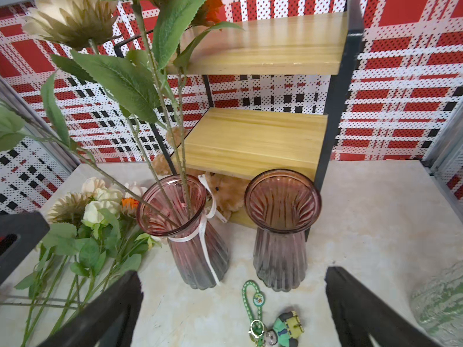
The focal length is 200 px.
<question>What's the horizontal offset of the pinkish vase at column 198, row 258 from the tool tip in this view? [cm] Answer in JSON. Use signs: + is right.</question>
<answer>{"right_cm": -5.7}</answer>
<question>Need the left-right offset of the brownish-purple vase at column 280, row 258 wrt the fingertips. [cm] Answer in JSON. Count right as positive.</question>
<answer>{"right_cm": 7.2}</answer>
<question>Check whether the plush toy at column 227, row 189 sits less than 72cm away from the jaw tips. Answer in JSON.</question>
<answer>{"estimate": true}</answer>
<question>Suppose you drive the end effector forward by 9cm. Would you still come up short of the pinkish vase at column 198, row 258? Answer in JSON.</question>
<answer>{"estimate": true}</answer>
